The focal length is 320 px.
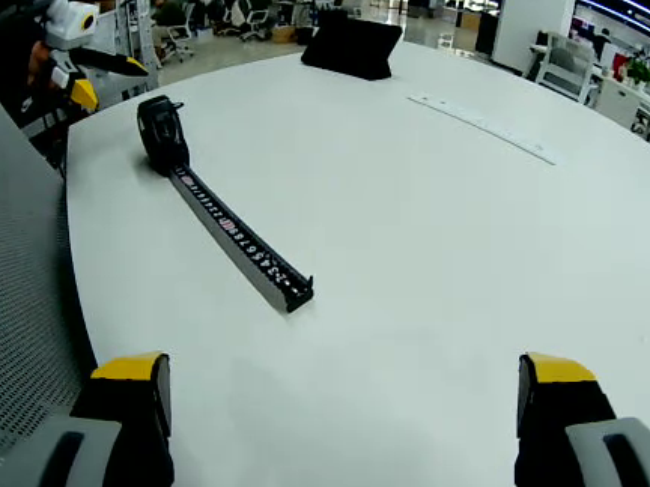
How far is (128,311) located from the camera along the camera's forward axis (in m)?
0.213

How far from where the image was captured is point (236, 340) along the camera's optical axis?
0.206 metres

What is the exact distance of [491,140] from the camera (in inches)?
17.18

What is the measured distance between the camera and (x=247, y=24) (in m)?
3.915

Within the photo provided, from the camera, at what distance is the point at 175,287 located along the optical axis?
23.4 centimetres

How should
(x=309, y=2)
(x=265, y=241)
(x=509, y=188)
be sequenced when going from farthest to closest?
(x=309, y=2) > (x=509, y=188) > (x=265, y=241)

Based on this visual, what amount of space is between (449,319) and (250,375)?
0.475ft

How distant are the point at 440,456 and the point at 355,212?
8.80 inches

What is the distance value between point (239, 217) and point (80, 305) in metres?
0.174

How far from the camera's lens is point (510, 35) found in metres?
3.560

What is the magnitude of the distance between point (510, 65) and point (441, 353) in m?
5.476

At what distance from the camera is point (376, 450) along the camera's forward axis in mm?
156

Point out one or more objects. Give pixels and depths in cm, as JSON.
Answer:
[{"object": "table", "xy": [488, 218], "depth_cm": 30.2}, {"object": "tape", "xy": [160, 131], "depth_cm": 31.2}]

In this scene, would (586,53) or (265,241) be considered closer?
(265,241)

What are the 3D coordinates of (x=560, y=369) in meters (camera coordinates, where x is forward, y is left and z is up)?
(0.083, -0.081, -0.047)

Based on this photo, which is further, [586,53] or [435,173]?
[586,53]

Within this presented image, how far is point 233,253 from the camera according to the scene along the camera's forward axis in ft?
0.833

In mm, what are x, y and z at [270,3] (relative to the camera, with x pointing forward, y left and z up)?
(3863, 889, 3670)
